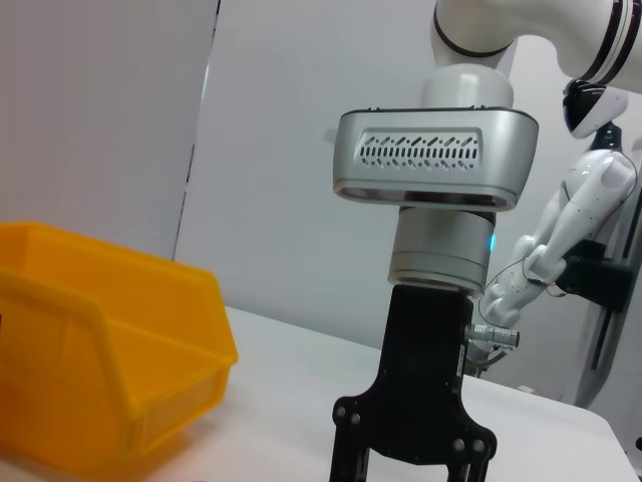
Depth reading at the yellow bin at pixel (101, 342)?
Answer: 36.2 centimeters
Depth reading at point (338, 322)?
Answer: 86.1 centimeters
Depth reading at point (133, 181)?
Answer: 74.8 centimeters
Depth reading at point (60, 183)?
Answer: 61.7 centimeters
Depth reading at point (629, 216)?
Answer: 189.3 centimeters
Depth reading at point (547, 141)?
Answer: 233.8 centimeters
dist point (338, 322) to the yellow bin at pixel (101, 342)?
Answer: 52.6 centimeters
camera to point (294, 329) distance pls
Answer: 81.2 centimeters
